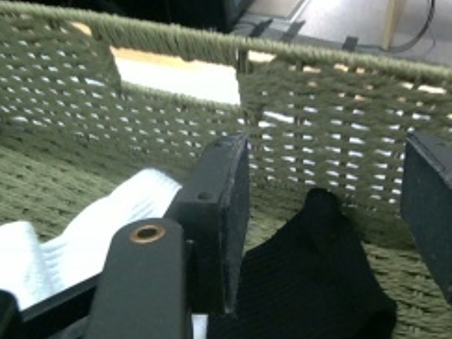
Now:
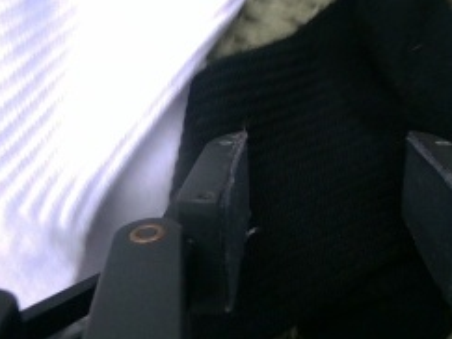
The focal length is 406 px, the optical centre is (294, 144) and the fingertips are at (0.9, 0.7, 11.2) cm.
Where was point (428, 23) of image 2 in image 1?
[339, 232]
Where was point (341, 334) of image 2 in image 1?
out of view
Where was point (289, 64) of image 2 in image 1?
[263, 255]
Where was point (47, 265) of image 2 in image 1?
out of view
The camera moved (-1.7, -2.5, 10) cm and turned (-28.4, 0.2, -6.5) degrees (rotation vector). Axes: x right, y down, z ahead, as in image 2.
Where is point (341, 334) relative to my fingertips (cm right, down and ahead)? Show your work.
Match in image 1: out of view, so can't triangulate
Estimated depth: about 9.6 cm
Right of the camera = (x - centre x) * depth / focal length = (341 - 294) * 9.6 / 406 = 1.1 cm
Down from the camera = (y - centre y) * depth / focal length = (334 - 144) * 9.6 / 406 = 4.5 cm
Offset = (right, down, depth) - fingertips = (1.1, 4.5, 9.6) - (0.9, 0.7, 11.2) = (0.2, 3.8, -1.6) cm
Between the fingers? no
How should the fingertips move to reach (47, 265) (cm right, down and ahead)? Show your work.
Match in image 1: out of view, so can't triangulate
Estimated depth: about 12.7 cm
Right of the camera = (x - centre x) * depth / focal length = (47 - 294) * 12.7 / 406 = -7.7 cm
Down from the camera = (y - centre y) * depth / focal length = (265 - 144) * 12.7 / 406 = 3.8 cm
Offset = (right, down, depth) - fingertips = (-7.7, 3.8, 12.7) - (0.9, 0.7, 11.2) = (-8.6, 3.1, 1.5) cm
Between the fingers? no
